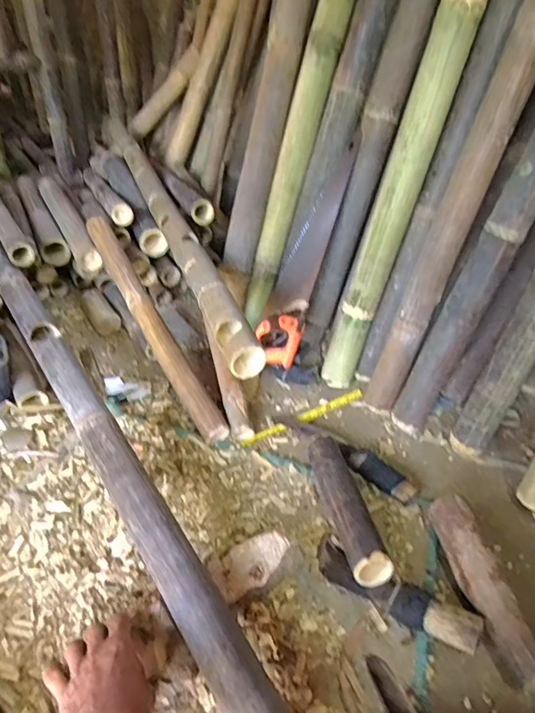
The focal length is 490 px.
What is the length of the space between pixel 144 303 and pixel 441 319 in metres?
0.592

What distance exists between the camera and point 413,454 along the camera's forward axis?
905 millimetres

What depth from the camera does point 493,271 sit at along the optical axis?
2.632 feet

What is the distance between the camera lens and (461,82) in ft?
2.720

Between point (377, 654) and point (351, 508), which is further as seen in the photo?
point (351, 508)

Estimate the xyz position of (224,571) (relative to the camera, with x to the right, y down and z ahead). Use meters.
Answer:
(-0.057, 0.291, 0.660)

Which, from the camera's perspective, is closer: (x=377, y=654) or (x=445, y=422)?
(x=377, y=654)

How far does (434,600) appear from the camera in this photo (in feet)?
2.079

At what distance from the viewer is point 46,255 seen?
3.984 ft

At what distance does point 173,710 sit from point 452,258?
0.777 meters

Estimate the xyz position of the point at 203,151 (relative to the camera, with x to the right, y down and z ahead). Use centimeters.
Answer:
(-21.0, -67.5, 161.0)

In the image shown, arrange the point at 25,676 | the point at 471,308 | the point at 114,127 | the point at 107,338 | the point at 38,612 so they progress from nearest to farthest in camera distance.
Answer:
the point at 25,676 → the point at 38,612 → the point at 471,308 → the point at 107,338 → the point at 114,127

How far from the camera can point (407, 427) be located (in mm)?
926

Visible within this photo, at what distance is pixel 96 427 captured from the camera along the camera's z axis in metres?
0.745

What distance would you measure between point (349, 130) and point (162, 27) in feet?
5.700

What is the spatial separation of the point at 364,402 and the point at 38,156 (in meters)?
1.870

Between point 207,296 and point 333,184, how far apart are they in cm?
38.2

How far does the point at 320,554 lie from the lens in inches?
28.49

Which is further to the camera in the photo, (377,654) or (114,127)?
(114,127)

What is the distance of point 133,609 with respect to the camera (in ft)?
2.146

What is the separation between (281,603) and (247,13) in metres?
1.506

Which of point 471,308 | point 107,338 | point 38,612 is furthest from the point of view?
point 107,338

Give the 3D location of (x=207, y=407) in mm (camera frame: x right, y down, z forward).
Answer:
(-110, 93, 891)
